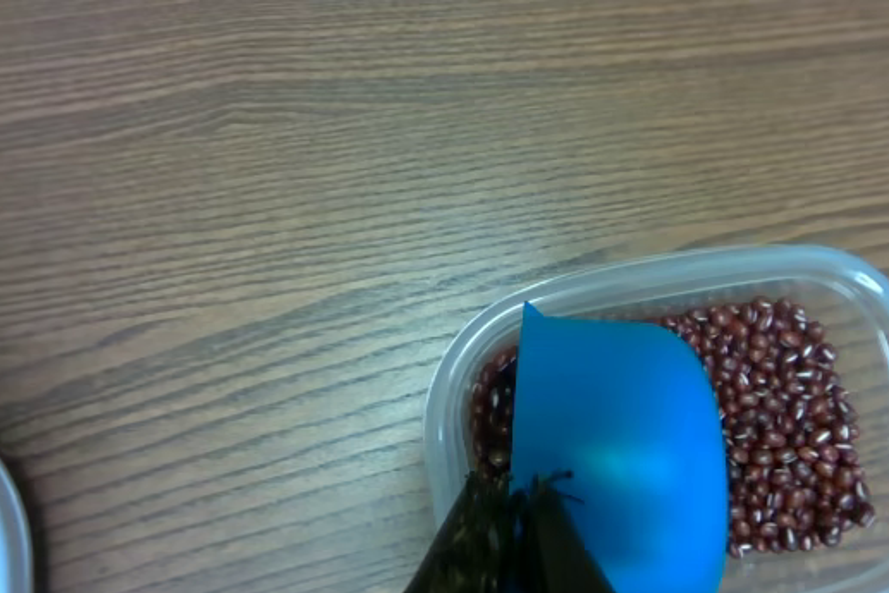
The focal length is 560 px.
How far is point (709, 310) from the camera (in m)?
0.207
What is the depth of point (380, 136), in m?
0.247
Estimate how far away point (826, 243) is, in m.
0.258
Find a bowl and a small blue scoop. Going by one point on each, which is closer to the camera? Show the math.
Bowl: at (864, 578), depth ≈ 17.1 cm
Small blue scoop: at (616, 404), depth ≈ 12.2 cm
Compare the depths: 12.2 < 17.1
Answer: small blue scoop
